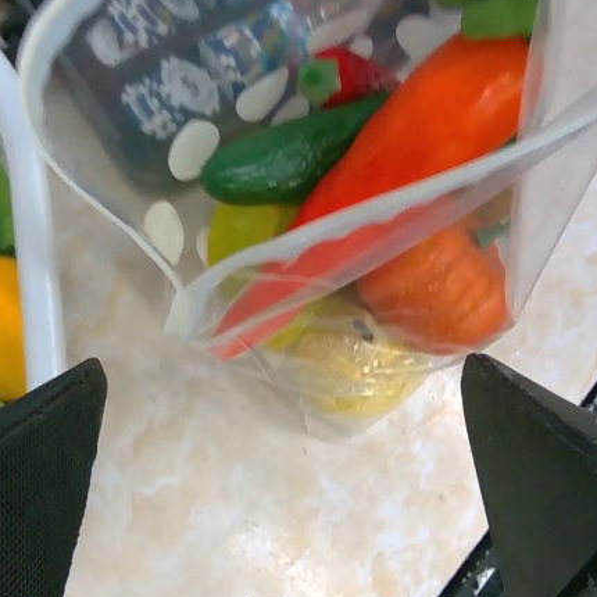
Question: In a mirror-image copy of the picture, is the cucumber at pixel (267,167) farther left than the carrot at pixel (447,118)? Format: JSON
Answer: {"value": "no"}

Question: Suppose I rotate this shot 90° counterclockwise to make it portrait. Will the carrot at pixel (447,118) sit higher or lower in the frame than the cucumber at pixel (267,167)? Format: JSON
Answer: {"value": "higher"}

